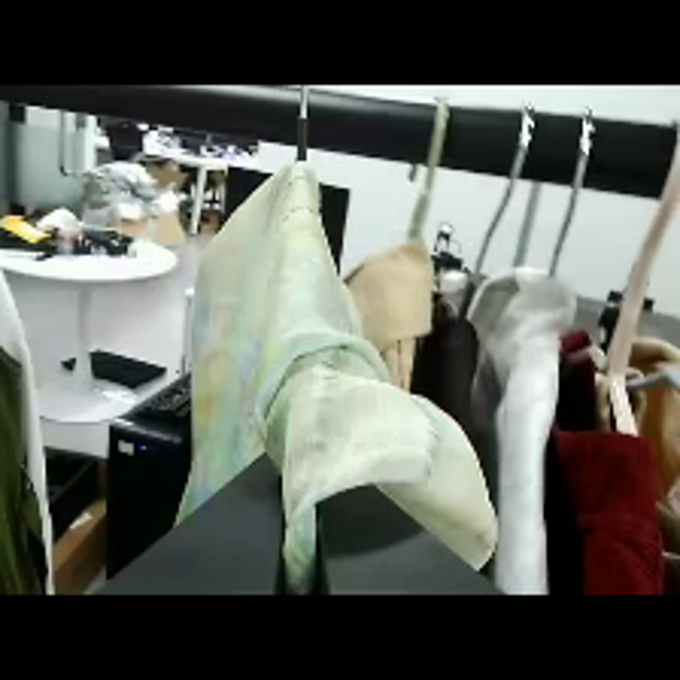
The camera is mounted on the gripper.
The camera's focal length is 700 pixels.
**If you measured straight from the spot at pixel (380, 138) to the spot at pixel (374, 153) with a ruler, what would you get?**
About 9 mm

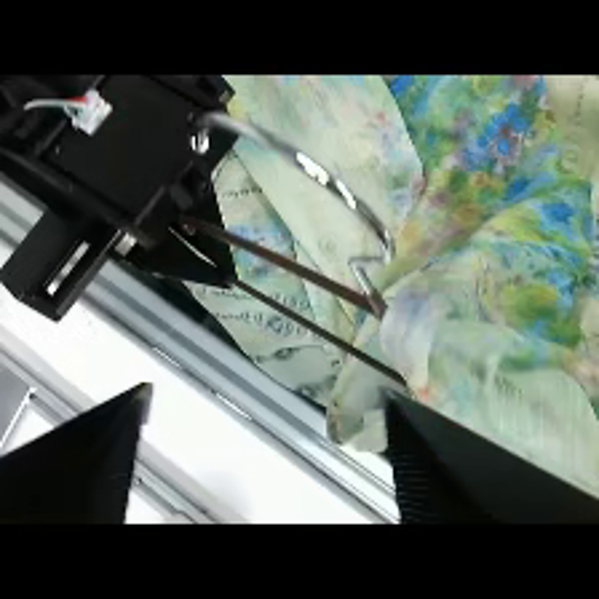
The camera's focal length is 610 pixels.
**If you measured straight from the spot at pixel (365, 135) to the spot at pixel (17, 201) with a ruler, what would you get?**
About 302 mm

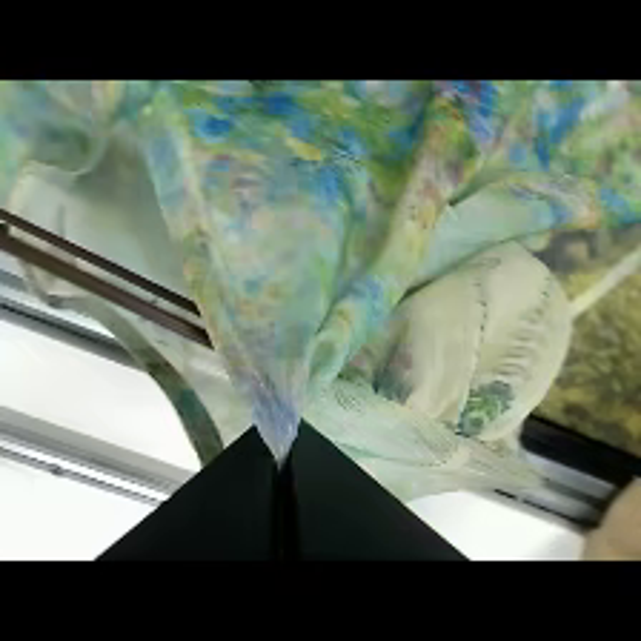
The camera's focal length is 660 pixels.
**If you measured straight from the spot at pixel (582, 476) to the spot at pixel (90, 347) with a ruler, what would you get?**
About 376 mm

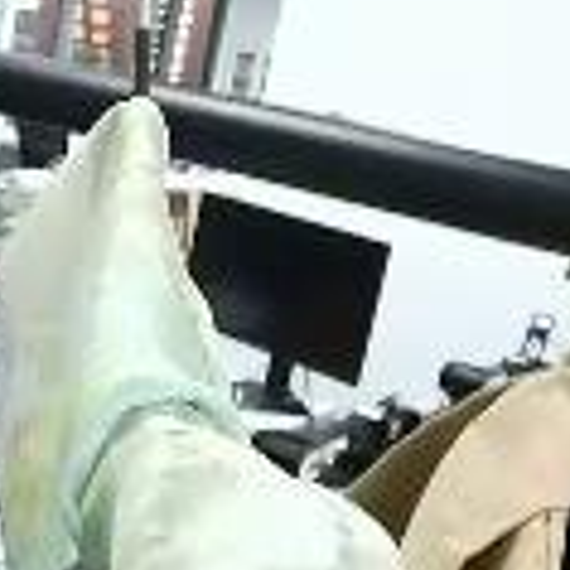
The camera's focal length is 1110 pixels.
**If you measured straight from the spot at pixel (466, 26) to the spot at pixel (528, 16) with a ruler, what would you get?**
About 243 mm

